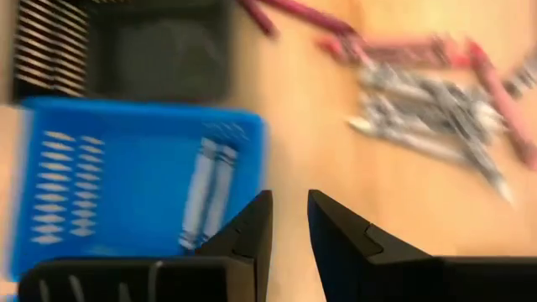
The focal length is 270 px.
From the camera's view, if a tape measure were pulled out from the gripper to reach the pink-red crayon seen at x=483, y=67, which way would it extend, left or right?
=> right
Suppose you stand behind the camera facing the same way. Which shoulder, left or right, is the pink-red crayon closer to?
=> right
Suppose the image is mirrored so that its left and right trade places. Is the black basket seen at x=127, y=49 then on the right or left side?
=> right
